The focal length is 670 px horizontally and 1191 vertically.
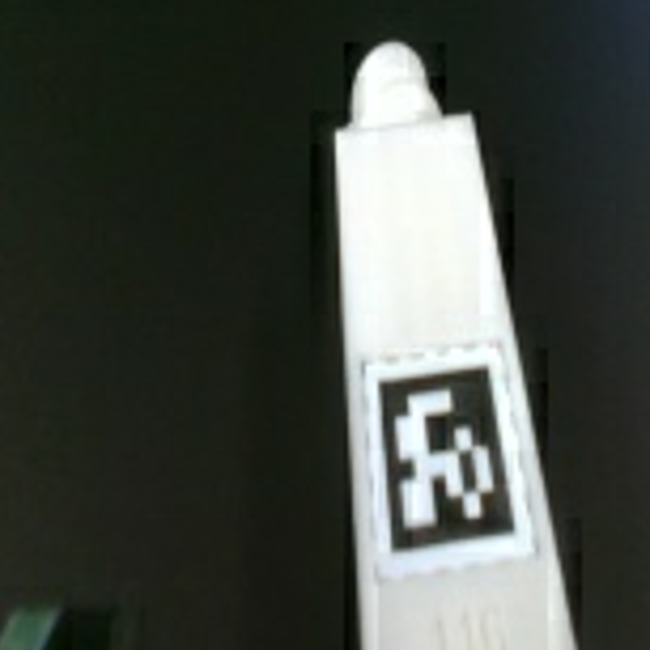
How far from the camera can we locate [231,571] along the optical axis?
138 millimetres

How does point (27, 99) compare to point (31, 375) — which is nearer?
point (31, 375)

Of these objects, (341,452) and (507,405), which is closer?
(507,405)

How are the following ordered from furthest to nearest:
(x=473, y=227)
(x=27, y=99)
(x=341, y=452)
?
(x=27, y=99) > (x=341, y=452) > (x=473, y=227)

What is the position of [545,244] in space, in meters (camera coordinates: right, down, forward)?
(0.056, -0.012, 0.167)

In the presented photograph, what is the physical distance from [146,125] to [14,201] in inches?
1.41

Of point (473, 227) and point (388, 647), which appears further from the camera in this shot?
point (473, 227)

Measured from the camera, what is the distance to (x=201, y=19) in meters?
0.218

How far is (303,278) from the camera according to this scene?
6.65 inches

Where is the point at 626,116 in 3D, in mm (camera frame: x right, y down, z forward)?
(86, -33, 184)

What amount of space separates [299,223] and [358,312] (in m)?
0.059

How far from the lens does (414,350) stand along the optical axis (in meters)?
0.116

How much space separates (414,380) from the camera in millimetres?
113

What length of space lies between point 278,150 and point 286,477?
0.209ft

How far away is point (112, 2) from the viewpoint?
0.225 metres

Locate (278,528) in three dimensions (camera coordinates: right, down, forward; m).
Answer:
(-0.010, 0.024, 0.141)

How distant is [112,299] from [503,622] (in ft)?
0.370

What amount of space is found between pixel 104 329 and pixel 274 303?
4.0 centimetres

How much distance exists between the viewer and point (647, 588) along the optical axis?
0.419ft

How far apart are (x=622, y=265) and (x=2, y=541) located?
14.5 cm

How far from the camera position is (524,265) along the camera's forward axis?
165 millimetres

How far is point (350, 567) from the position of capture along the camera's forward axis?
0.136 metres

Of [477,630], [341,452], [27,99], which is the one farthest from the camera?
[27,99]
